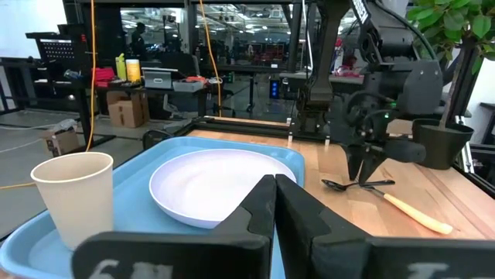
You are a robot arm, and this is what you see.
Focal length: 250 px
[INFO] offset to the tray at column 35, row 255, gripper frame (mm; positive means left and down and forward): (273, 178, 140)
[INFO] left or right the cup at column 78, row 180: left
[INFO] TCP to the cup at column 78, row 180 along tool axis (mm): 146
